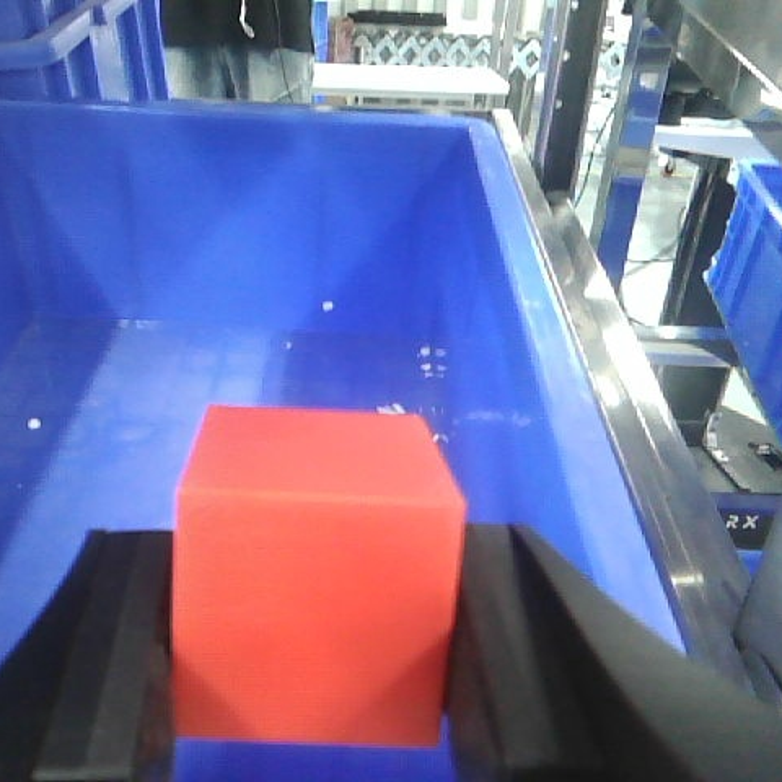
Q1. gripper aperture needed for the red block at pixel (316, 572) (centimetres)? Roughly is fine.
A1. Around 4 cm.

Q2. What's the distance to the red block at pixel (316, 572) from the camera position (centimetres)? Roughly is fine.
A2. Around 10 cm.

